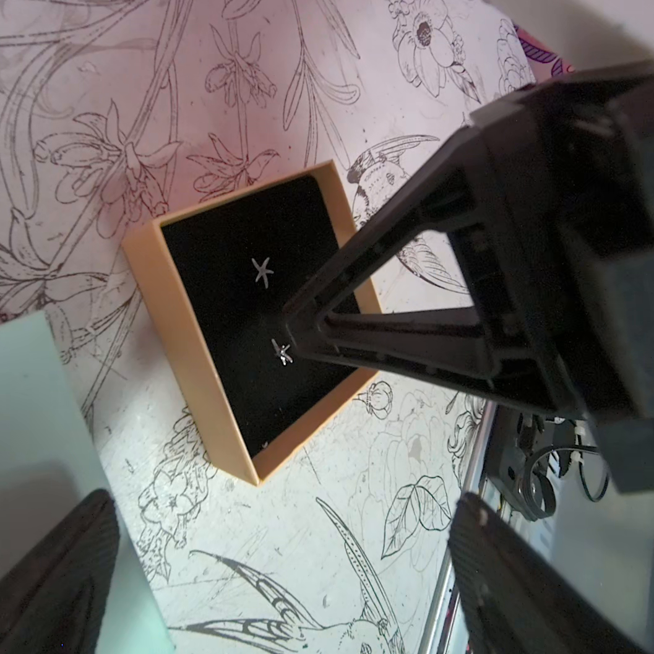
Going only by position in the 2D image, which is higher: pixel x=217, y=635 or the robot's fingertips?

The robot's fingertips

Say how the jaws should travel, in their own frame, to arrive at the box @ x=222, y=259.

2.3 centimeters left, then 2.7 centimeters up, then 7.3 centimeters forward

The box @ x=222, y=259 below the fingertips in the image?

No

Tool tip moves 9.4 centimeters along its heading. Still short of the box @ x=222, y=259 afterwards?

No

